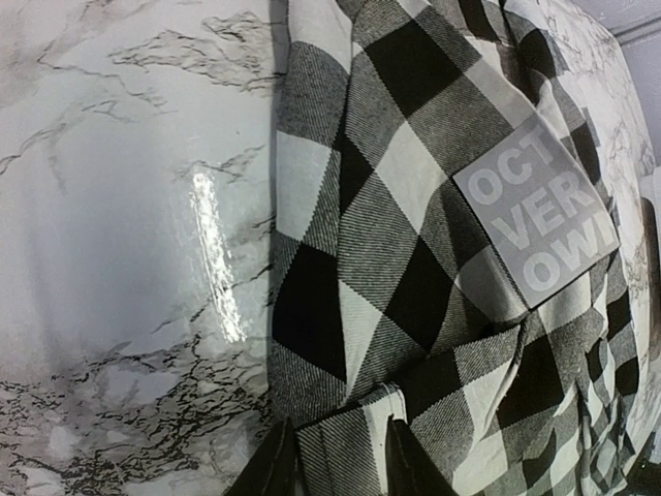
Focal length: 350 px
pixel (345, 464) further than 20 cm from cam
no

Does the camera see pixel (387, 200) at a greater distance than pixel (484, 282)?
no

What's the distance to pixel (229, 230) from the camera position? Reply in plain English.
Close to 12.1 cm.

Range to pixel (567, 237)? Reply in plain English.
It's roughly 12.3 cm from the lens.

